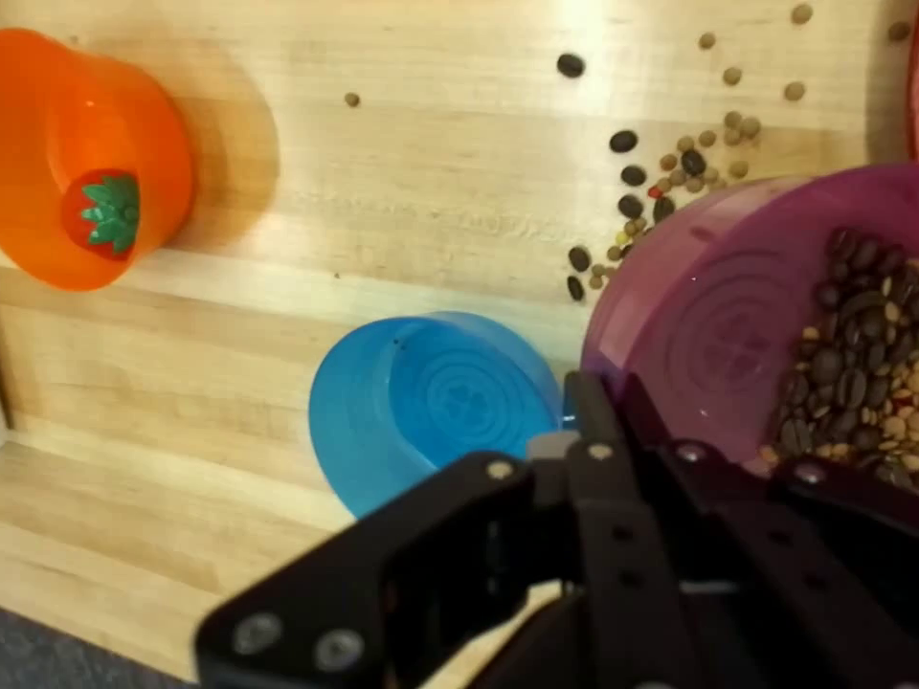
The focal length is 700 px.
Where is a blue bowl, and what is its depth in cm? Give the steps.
Location: (452, 392)
Opposite edges: (311, 440), (540, 354)
Size in the image = √((540 - 311)² + (440 - 354)²) = 245 px
True size ≈ 11.5 cm
Distance = focal length · true size / size in the image = 700 · 11.5 / 245 = 32.9 cm
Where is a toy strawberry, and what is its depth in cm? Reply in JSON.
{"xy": [105, 212], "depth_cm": 32.5}
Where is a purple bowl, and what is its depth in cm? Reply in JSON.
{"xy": [729, 324], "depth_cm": 19.9}
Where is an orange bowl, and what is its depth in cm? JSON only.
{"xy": [125, 124], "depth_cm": 30.3}
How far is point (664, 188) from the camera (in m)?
0.27
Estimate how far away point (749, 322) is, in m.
0.20
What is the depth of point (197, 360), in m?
0.40
